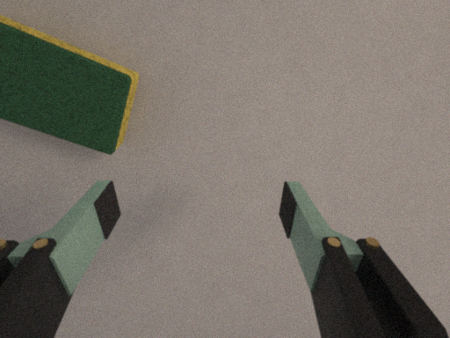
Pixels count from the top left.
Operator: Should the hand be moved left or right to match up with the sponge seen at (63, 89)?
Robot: Left.
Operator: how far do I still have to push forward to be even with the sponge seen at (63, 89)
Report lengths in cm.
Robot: 4.4 centimetres.
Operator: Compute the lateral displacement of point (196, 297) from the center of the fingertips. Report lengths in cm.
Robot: Left 2.0 centimetres.
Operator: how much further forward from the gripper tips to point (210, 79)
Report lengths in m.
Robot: 0.071 metres.
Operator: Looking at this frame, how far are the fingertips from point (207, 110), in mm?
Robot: 78 millimetres.
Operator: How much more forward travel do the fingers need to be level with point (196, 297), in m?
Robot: 0.066 metres.
